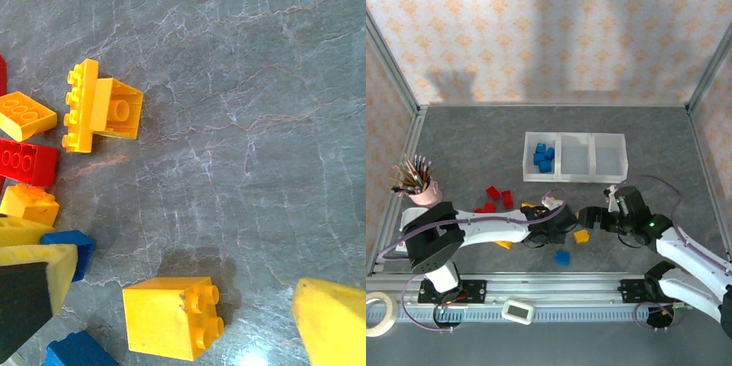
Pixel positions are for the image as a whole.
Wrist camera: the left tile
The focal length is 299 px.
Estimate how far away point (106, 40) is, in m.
0.222
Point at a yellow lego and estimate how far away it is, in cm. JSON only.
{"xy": [170, 317], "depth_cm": 14.2}
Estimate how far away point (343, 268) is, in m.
0.128
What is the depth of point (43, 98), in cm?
26.5
